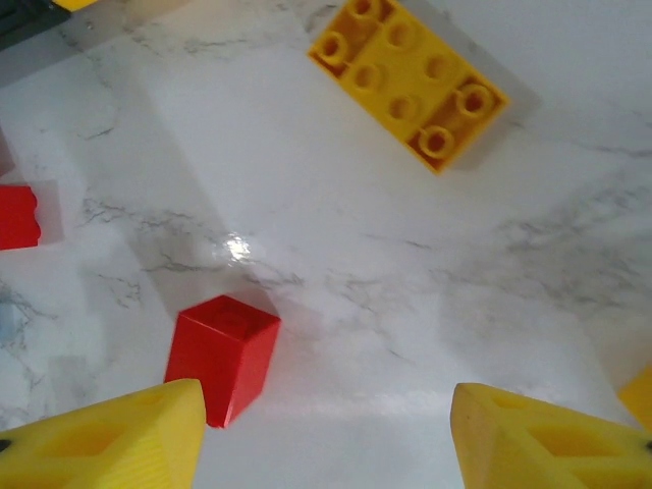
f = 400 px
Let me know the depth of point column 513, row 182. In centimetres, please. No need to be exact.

14

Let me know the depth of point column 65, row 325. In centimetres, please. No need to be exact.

22

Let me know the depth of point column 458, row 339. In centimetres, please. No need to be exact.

15

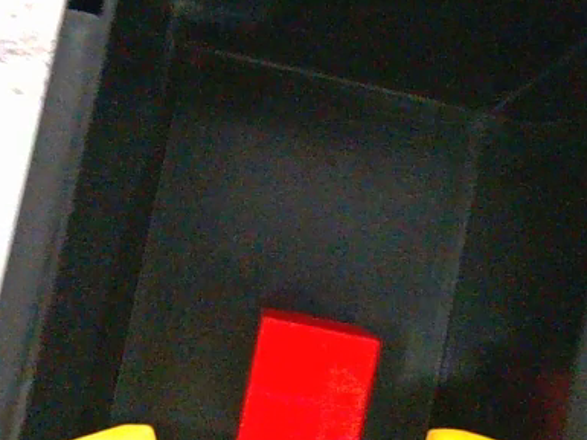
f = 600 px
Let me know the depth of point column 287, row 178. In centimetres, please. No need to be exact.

19

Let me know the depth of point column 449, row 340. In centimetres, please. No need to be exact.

19

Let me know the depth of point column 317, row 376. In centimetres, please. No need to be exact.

15

